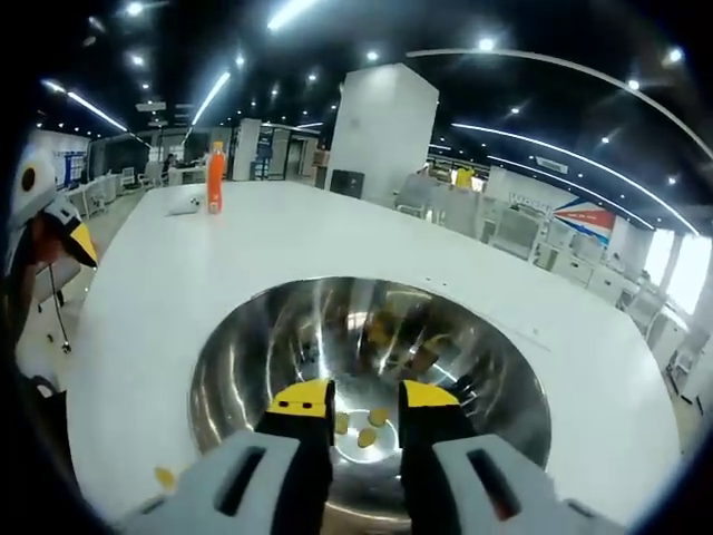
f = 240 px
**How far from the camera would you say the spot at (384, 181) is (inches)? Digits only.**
113.8

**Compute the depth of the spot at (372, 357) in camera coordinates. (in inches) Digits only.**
6.9

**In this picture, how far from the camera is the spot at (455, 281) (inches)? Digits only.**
18.1

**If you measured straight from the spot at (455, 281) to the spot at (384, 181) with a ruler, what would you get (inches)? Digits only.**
106.1

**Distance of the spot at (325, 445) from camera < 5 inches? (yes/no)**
Yes.

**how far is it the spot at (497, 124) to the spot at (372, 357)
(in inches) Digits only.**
203.4

